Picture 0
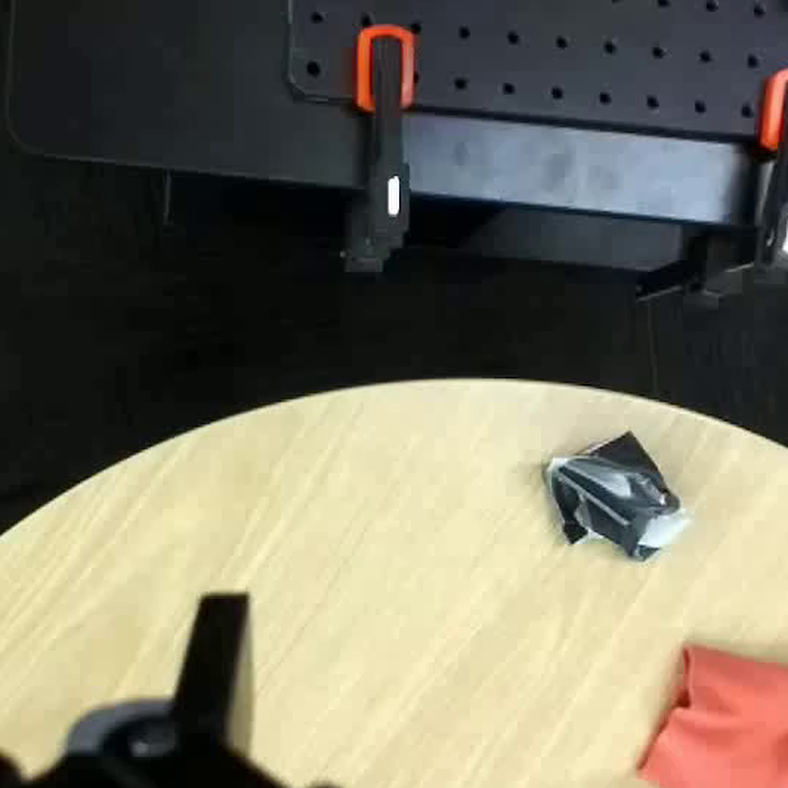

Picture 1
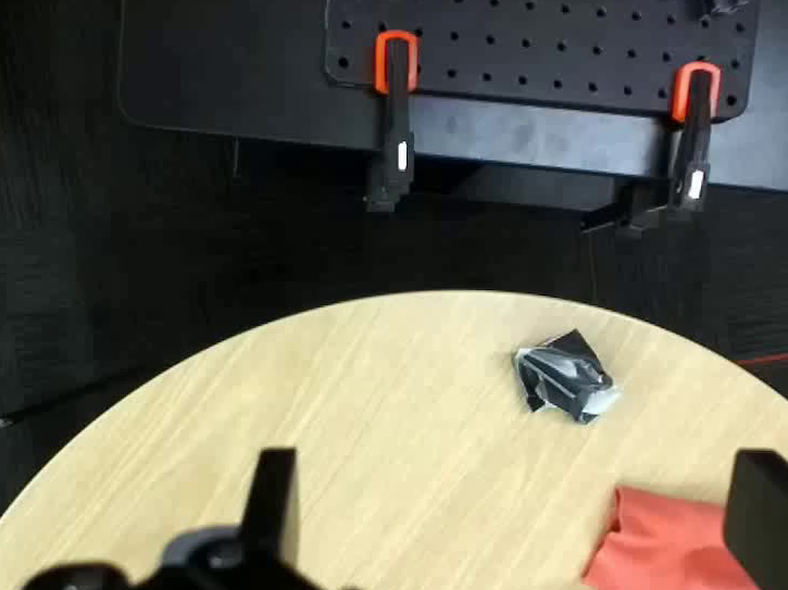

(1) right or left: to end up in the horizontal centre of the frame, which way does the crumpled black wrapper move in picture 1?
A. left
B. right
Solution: A. left
